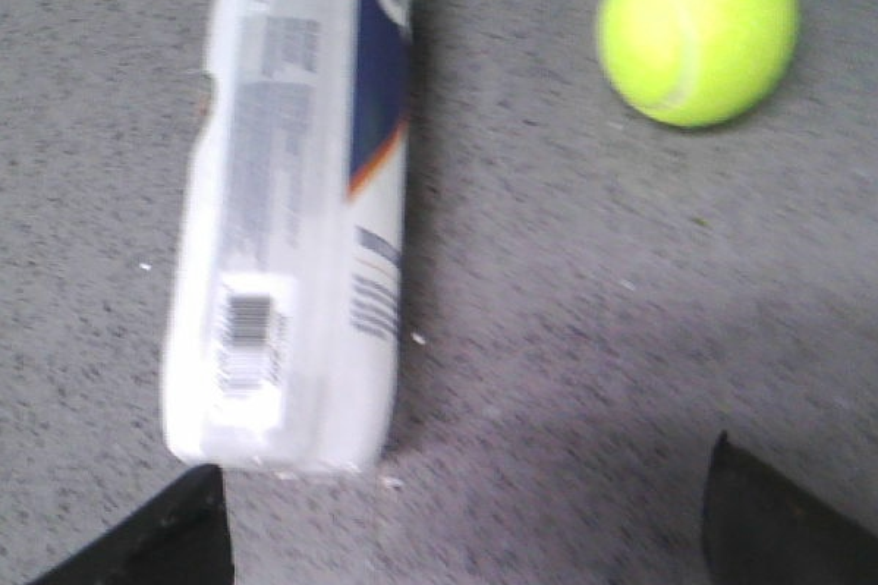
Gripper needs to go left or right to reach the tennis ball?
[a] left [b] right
b
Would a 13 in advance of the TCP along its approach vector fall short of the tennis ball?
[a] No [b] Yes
a
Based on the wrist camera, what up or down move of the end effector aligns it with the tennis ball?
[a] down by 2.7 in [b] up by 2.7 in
b
